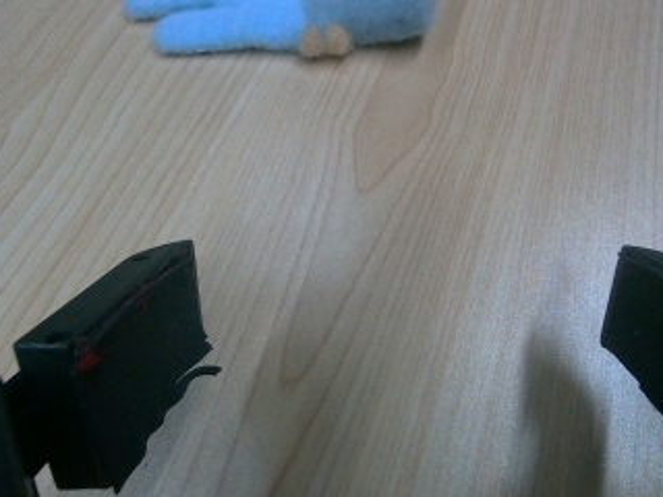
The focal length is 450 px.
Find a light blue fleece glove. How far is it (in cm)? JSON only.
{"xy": [315, 27], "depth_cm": 15.8}
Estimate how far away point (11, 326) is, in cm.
12.3
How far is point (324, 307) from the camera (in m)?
0.119
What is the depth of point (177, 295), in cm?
7.9
